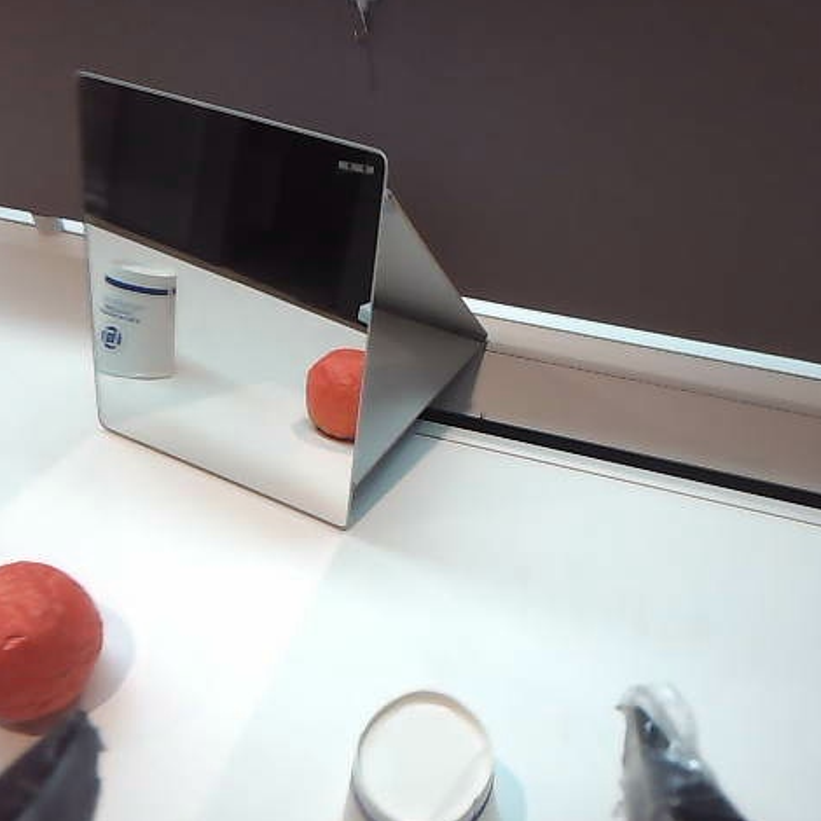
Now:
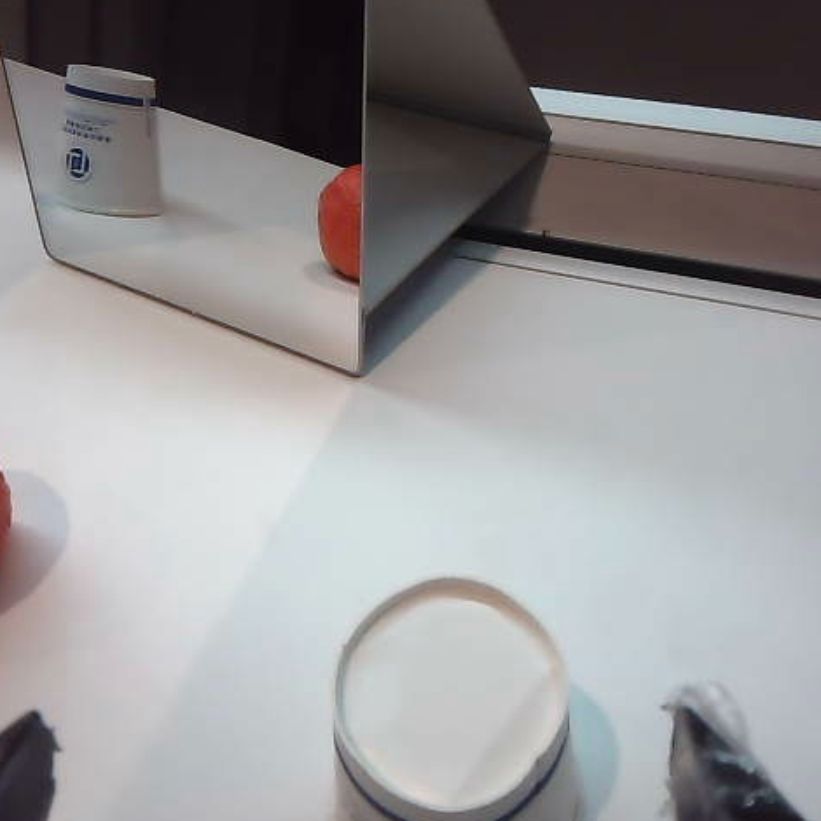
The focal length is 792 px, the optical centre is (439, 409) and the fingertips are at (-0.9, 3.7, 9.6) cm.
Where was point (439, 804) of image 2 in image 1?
out of view
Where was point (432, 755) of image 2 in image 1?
[414, 798]
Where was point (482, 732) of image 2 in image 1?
[443, 785]
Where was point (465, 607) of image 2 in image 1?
[433, 709]
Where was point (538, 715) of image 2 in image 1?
[475, 774]
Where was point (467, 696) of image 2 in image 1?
[434, 764]
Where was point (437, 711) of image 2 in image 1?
[416, 773]
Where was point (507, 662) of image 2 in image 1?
[457, 745]
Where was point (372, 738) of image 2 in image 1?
[379, 789]
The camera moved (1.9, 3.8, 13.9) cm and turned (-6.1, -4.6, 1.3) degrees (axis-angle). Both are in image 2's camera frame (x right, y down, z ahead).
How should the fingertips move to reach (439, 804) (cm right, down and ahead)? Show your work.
In image 1: out of view, so can't triangulate
Estimated depth: about 16.4 cm
Right of the camera = (x - centre x) * depth / focal length = (439 - 439) * 16.4 / 792 = 0.0 cm
Down from the camera = (y - centre y) * depth / focal length = (804 - 409) * 16.4 / 792 = 8.2 cm
Offset = (right, down, depth) - fingertips = (0.0, 8.2, 16.4) - (-0.9, 3.7, 9.6) = (0.9, 4.5, 6.8) cm
Between the fingers? no
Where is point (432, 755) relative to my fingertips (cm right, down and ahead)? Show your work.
In image 1: (414, 798)
Lens distortion: small
With the camera's turn undone = (414, 798) rotated by (6.1, 4.6, -1.3) degrees = (485, 698)
Shift in y = 698 - 755 = -57 px
Pixels from centre = 698 - 409 = 289 px
Depth = (focal length * move down - pixels from centre * move ahead) / shift = (792 * 3.8 - 289 * 13.9) / (-57) = (3009.6 - 4017.1) / (-57) = -1007.5 / (-57) = 17.7 cm
Right of the camera = (x - centre x) * depth / focal length = (432 - 439) * 17.7 / 792 = -0.2 cm
Down from the camera = (y - centre y) * depth / focal length = (755 - 409) * 17.7 / 792 = 7.7 cm
Offset = (right, down, depth) - fingertips = (-0.2, 7.7, 17.7) - (-0.9, 3.7, 9.6) = (0.7, 4.0, 8.1) cm
Between the fingers? no
